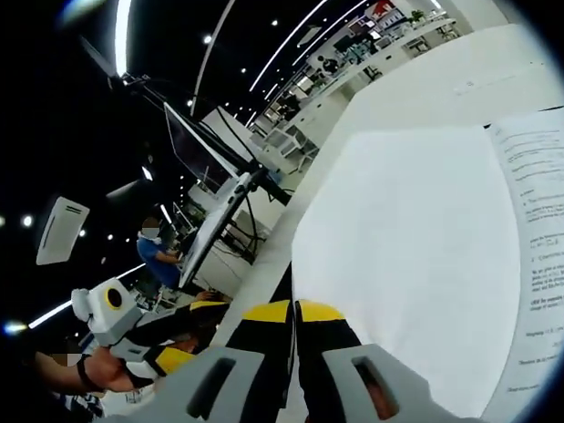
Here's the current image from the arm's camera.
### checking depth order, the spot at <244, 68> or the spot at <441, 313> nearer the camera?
The spot at <441, 313>.

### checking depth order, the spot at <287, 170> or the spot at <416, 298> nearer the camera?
The spot at <416, 298>.

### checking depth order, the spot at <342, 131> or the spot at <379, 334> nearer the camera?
The spot at <379, 334>.

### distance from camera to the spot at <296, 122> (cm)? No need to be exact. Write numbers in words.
Two hundred sixty-four centimetres.

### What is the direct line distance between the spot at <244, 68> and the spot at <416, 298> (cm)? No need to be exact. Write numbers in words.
Five hundred fifteen centimetres.

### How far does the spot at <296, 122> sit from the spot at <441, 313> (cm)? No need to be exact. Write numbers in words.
Two hundred ninety-one centimetres.

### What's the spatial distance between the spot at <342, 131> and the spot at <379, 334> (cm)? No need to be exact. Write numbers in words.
Fifty-six centimetres.

